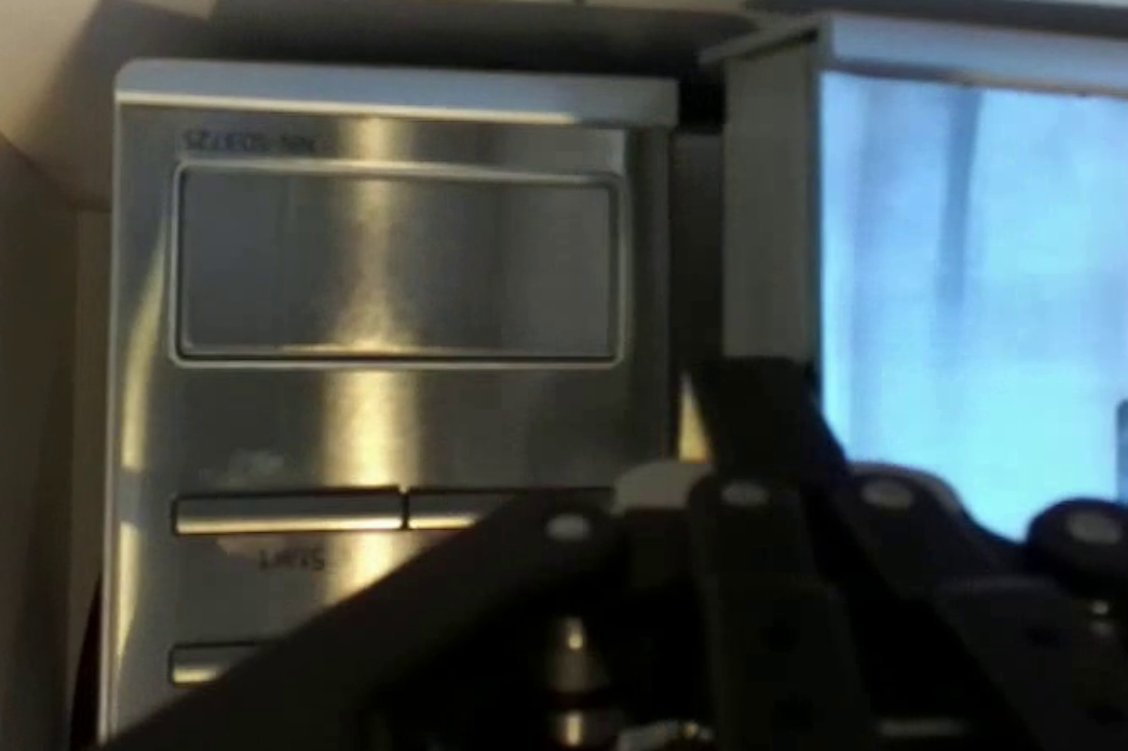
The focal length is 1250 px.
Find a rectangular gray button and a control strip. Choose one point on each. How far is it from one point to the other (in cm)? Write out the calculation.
Rectangular gray button: at (289, 512), depth: about 18.2 cm
Control strip: at (381, 425), depth: about 18.5 cm
Offset across the image: about 1.8 cm
Depth offset = 18.5 - 18.2 = 0.3 cm
Straight-line distance = sqrt(offset across the image^2 + depth offset^2) = sqrt(1.8^2 + 0.3^2) = 1.8 cm
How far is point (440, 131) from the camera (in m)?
0.188
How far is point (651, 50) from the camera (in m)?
0.227
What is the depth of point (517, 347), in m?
0.189
